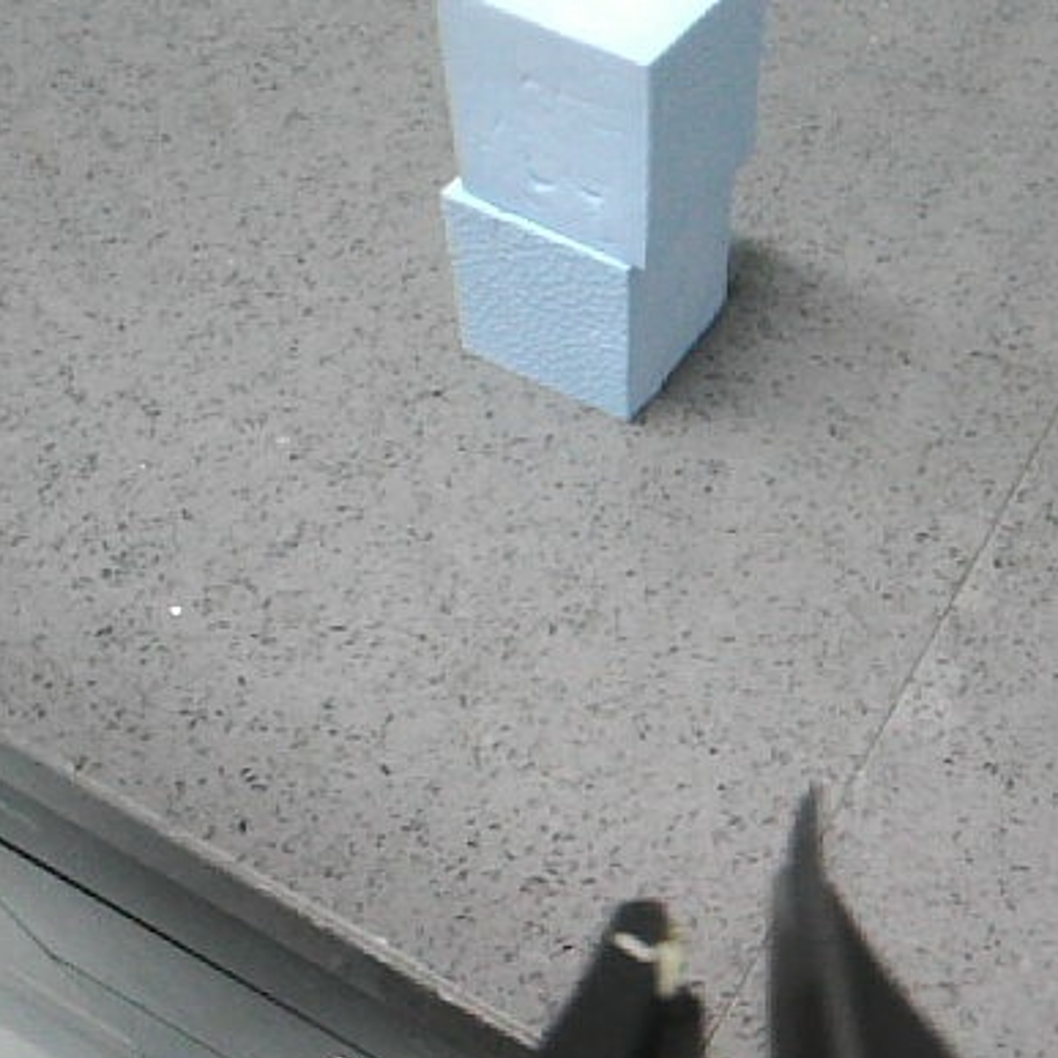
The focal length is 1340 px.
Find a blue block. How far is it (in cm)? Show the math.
Pixel: (594, 326)
Opposite edges: (458, 295), (720, 308)
Apparent size = √((720 − 458)² + (308 − 295)²) = 262 px
True size ≈ 8.1 cm
Distance = focal length × true size / apparent size = 1340 × 8.1 / 262 = 41.4 cm
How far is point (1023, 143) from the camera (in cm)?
49.1
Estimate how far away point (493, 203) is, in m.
0.37
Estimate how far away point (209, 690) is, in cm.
34.4
